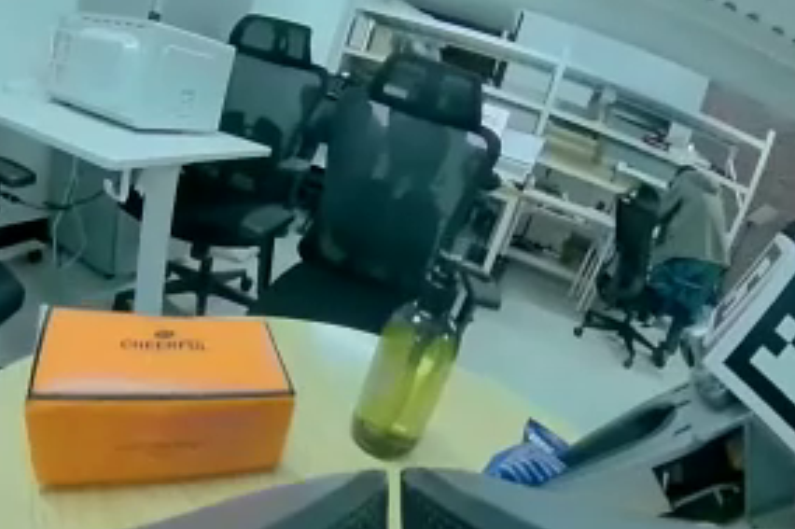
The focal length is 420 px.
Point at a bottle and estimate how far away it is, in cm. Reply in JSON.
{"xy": [415, 351], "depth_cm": 34.9}
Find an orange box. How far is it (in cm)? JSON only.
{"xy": [130, 396], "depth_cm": 22.8}
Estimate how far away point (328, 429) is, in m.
0.383
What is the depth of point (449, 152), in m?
1.535
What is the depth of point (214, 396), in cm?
25.7
